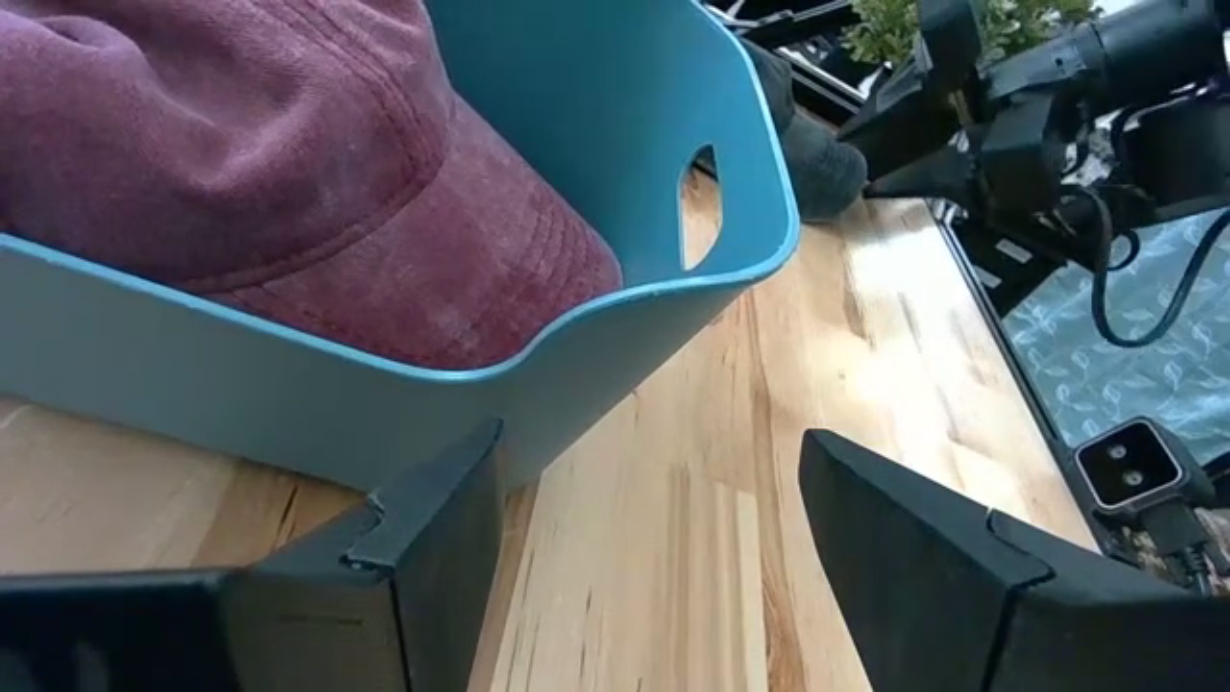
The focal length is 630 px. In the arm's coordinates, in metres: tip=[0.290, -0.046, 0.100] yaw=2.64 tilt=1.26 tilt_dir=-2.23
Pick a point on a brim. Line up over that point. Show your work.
Brim: pixel (462, 229)
Going straight down, the gripper lands at: (502, 666)
Gap right in the image ≈ -0.049 m
Gap up in the image ≈ 0.081 m
Image right, in the arm's axes = (cos(yaw), sin(yaw)) = (cos(2.64), sin(2.64)) = (-0.877, 0.481)
Image up, in the arm's axes = (-sin(yaw), cos(yaw)) = (-0.481, -0.877)
Move = gap right * image right + gap up * image up = -0.049 * (-0.877, 0.481) + 0.081 * (-0.481, -0.877) = (0.004, -0.095) m
Target = tip + move = (0.290, -0.046) + (0.004, -0.095) = (0.294, -0.141) m
Length of the move = sqrt(0.004^2 + (-0.095)^2) = 0.095 m
Lined up before moving (within 0.02 m)? 0.095 >= 0.02, so no
